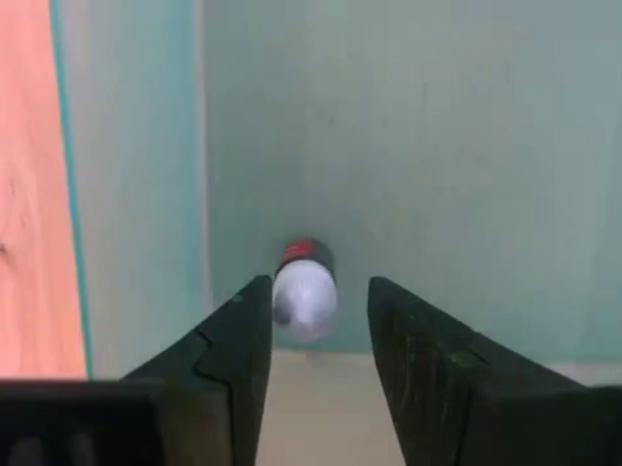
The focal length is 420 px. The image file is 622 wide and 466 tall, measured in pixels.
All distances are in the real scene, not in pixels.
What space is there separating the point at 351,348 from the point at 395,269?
0.108 feet

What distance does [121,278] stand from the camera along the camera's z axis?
147 mm

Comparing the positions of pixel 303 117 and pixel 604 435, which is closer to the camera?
pixel 604 435

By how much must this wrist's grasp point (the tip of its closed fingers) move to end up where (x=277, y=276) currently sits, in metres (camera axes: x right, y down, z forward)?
(-0.013, -0.007, 0.008)

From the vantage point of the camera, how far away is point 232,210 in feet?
0.46

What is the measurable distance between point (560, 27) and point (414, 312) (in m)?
0.10

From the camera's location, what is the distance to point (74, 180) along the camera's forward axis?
5.47 inches

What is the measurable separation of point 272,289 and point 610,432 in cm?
7.4

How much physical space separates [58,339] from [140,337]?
0.03 m

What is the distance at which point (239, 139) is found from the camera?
0.444ft

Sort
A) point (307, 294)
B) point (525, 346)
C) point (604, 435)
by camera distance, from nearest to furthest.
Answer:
point (604, 435), point (307, 294), point (525, 346)

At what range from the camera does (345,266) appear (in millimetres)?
145

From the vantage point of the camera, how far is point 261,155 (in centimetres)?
13.6

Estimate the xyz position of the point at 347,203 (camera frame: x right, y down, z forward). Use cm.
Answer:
(1.2, -1.0, 14.0)

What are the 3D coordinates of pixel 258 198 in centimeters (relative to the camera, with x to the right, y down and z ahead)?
(-1.8, -1.1, 14.0)

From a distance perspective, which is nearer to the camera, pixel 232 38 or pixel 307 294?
pixel 307 294

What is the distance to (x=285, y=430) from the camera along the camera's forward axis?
161 mm

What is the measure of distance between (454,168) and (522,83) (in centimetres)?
3.1

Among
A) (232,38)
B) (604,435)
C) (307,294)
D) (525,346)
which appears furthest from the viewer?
(525,346)

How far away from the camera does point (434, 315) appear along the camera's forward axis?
85 mm

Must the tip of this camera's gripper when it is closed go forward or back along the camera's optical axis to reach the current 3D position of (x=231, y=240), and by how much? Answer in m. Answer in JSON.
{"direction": "forward", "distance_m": 0.034}

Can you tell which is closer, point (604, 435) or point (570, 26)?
point (604, 435)

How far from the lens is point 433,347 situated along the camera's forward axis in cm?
7.5

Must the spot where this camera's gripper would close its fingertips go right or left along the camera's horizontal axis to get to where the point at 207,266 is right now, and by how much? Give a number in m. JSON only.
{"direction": "left", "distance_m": 0.040}

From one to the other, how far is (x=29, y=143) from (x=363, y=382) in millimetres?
144

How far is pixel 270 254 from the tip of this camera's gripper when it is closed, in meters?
0.04

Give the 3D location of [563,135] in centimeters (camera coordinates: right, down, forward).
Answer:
(7.7, -3.0, 13.4)
